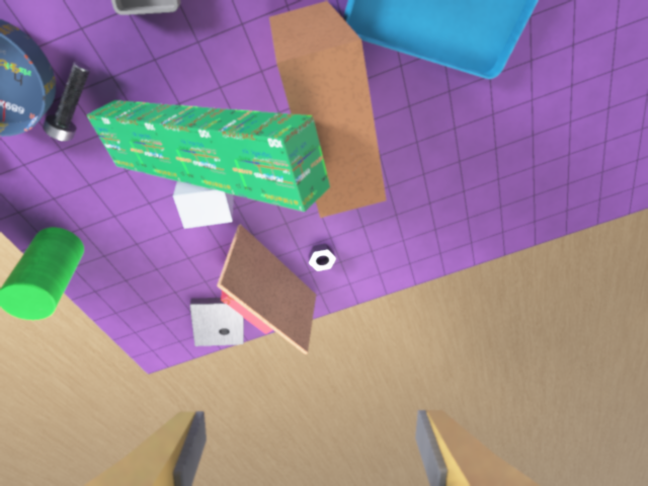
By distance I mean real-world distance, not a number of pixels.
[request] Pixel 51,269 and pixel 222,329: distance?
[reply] 0.211 m.
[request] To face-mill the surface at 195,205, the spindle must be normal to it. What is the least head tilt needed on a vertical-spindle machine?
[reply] 0°.
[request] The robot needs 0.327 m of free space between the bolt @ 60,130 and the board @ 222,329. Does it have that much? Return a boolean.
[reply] False
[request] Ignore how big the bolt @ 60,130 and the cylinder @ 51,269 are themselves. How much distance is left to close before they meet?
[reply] 0.105 m.
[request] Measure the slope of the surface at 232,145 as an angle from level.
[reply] 43°.
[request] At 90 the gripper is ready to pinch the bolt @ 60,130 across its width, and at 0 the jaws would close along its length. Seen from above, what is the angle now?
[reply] 56°.
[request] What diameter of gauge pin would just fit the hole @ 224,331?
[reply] 0.014 m.
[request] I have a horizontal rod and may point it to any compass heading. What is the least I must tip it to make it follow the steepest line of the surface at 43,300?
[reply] 1°.
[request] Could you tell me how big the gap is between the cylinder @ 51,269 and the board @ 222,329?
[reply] 0.122 m.
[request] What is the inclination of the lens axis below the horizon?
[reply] 52°.
